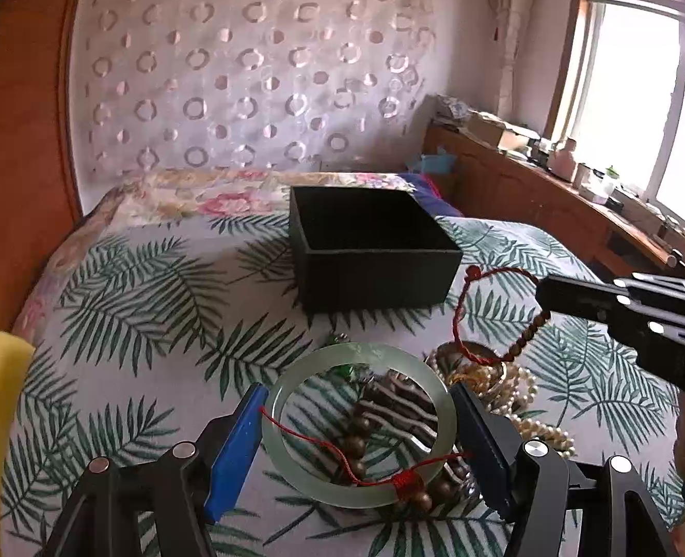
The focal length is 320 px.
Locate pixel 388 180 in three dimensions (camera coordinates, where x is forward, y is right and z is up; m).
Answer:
(1.446, 0.215, 0.466)

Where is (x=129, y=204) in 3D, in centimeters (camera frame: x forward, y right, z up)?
(92.3, -75.7, 27.6)

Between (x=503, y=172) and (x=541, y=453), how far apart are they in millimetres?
1780

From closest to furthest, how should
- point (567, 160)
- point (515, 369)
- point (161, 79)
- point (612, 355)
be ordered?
point (515, 369) → point (612, 355) → point (567, 160) → point (161, 79)

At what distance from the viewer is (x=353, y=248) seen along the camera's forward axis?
0.330 meters

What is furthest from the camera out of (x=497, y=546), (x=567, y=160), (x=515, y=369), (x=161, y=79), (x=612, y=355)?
(x=161, y=79)

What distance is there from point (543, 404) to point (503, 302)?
0.123 m

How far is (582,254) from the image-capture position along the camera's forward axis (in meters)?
1.109

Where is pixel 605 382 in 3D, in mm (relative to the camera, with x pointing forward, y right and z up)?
(211, 248, -93)

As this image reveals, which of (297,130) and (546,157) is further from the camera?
(297,130)

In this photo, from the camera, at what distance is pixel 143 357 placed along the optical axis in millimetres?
189

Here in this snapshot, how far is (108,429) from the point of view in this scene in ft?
0.459

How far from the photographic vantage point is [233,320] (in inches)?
9.11

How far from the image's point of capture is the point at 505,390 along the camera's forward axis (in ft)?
0.614

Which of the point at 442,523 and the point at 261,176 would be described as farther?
the point at 261,176

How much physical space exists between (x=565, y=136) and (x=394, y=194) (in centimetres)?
198.6

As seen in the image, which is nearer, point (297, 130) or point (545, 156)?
point (545, 156)

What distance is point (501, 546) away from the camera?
0.361 feet

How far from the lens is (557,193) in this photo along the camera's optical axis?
119.6 centimetres

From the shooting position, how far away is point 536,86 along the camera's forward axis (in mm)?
1534

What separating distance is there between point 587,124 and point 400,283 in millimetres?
2114

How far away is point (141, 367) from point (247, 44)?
199.9cm

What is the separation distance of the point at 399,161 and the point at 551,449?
7.684 feet
